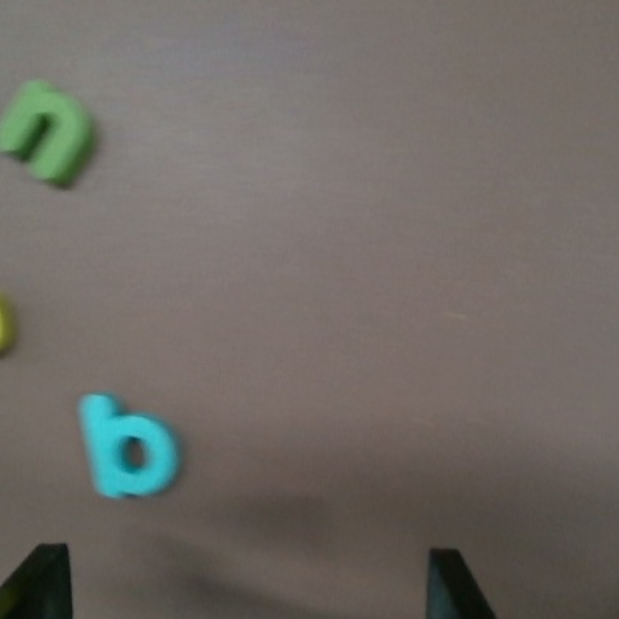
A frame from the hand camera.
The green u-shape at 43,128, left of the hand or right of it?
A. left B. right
A
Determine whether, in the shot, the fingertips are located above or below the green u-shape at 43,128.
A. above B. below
B
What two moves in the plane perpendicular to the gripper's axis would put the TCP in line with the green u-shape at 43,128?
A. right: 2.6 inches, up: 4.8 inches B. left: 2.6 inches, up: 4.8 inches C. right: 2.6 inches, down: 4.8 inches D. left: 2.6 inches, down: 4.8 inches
B
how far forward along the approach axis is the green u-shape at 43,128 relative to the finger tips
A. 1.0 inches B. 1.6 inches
B
